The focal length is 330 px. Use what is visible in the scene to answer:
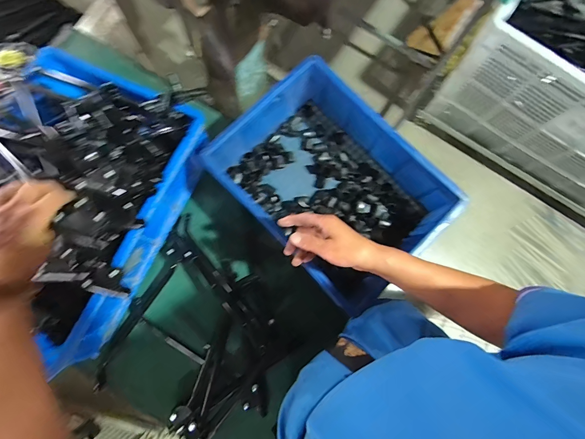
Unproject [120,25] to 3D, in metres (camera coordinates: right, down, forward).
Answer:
(-0.577, -0.651, 1.096)

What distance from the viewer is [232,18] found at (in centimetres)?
81.9

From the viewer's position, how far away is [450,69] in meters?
1.37

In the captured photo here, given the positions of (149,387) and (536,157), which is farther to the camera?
(536,157)

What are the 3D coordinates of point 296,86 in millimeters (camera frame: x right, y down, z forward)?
(8, -278, 681)

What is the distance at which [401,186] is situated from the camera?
2.429 ft

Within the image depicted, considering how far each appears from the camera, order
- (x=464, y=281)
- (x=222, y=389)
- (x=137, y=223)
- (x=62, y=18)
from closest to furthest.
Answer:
(x=464, y=281) → (x=137, y=223) → (x=222, y=389) → (x=62, y=18)

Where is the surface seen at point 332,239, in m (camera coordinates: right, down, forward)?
(0.056, 0.028, 0.461)

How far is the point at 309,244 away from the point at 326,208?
256mm

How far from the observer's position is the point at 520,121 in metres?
1.23

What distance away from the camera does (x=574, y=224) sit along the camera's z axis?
4.816 feet

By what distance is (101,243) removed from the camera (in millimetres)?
423

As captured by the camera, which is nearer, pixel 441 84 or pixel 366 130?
pixel 366 130

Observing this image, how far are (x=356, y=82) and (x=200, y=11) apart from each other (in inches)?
46.37

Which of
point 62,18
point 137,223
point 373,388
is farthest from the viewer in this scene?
point 62,18

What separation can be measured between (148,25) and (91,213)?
6.053 feet

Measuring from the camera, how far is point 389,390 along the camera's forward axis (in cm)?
32.4

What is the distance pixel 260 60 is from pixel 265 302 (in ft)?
2.76

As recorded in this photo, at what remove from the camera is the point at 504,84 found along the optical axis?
1.16 m

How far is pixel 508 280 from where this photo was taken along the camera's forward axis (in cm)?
145.4

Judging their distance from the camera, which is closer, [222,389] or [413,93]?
[222,389]

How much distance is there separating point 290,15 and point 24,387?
793mm

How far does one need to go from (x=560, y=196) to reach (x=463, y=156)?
1.398ft
